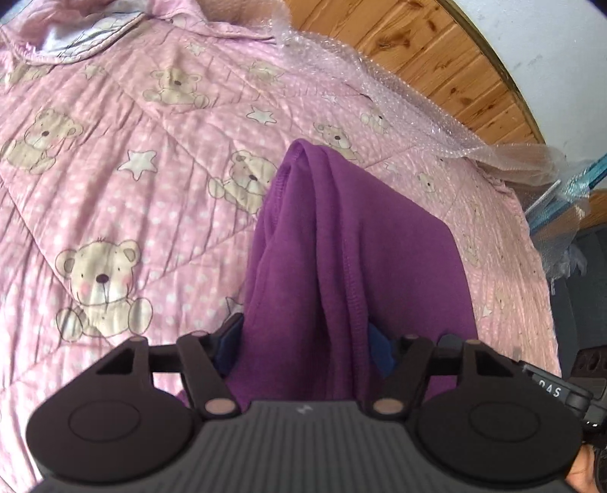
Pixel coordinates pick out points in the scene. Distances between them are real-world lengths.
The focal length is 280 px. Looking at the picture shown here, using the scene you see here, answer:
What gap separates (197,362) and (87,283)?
0.311 ft

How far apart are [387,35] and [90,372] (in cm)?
49.2

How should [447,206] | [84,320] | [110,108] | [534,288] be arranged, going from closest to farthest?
[84,320], [110,108], [447,206], [534,288]

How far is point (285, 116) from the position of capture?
0.849 feet

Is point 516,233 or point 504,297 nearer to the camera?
point 504,297

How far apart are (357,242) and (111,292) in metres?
0.14

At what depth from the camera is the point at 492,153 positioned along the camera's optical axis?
1.547ft

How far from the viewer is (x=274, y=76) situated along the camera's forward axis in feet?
0.92

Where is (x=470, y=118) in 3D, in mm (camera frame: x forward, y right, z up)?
(489, 363, 305)

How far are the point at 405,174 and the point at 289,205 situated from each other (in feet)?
0.85

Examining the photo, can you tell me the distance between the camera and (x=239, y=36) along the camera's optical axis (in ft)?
0.90

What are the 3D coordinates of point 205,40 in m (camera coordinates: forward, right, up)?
(0.246, -0.119, 0.258)

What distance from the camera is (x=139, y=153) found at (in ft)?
0.53

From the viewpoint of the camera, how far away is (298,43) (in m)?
0.29

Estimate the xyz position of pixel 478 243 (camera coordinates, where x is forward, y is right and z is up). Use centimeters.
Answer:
(41.9, 29.4, 2.4)

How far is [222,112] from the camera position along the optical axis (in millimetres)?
216

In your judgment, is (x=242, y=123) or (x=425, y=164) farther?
(x=425, y=164)

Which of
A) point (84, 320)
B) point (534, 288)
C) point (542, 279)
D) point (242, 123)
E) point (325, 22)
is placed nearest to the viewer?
point (84, 320)

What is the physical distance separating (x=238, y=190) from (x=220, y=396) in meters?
0.16

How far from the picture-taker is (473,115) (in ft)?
1.57

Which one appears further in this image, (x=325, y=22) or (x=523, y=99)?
(x=523, y=99)

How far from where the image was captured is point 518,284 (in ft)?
1.63

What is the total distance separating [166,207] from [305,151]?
0.10m
